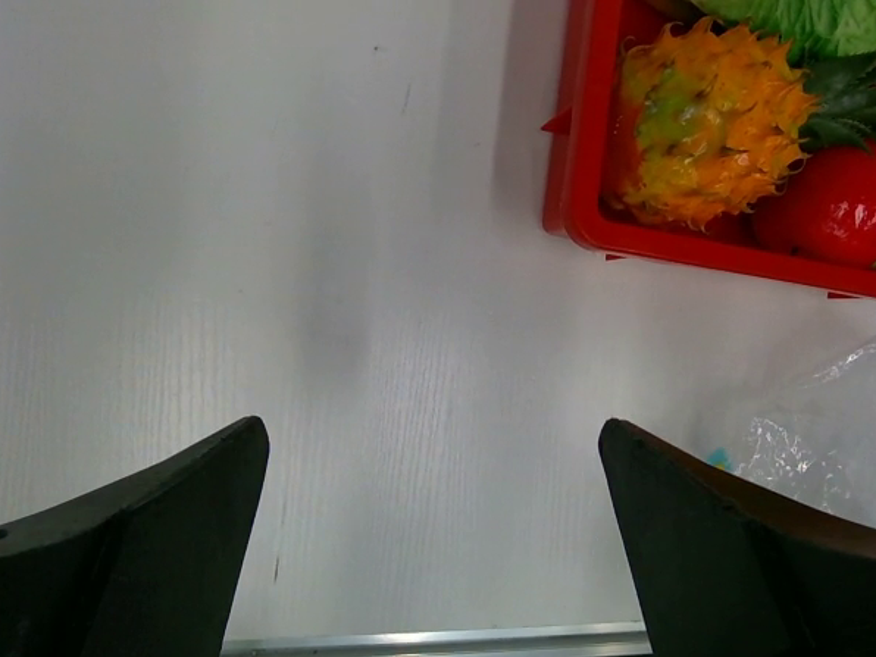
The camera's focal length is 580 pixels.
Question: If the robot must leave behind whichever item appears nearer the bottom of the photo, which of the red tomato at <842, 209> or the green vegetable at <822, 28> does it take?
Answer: the green vegetable

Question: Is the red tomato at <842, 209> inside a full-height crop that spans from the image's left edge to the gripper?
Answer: no

